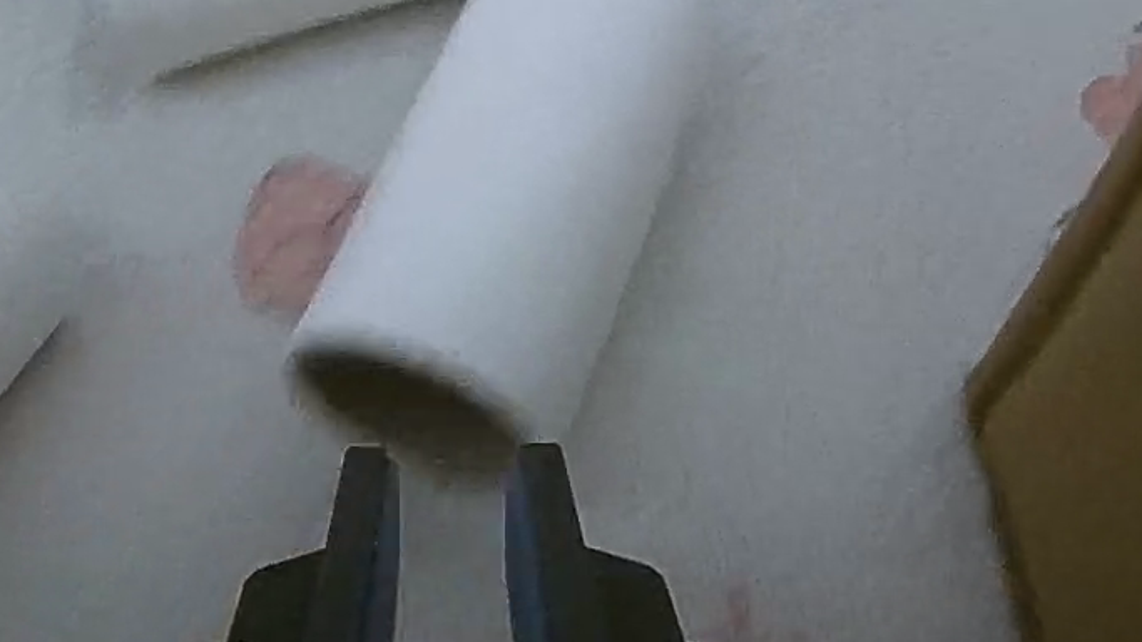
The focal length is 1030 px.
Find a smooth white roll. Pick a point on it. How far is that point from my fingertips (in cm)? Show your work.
Where the fingertips would meet: at (437, 482), depth: about 12.9 cm
Smooth white roll: at (465, 311), depth: about 14.7 cm
Ahead = object depth - fingertip depth = 14.7 - 12.9 = 1.8 cm
Right of the fingertips: about 0.4 cm
Down from the fingertips: about -2.0 cm
Straight-line distance = sqrt(ahead^2 + right^2 + down^2) = sqrt(1.8^2 + 0.4^2 + (-2.0)^2) = 2.7 cm
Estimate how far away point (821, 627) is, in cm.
14.0
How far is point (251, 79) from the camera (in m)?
0.218
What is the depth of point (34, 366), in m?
0.178
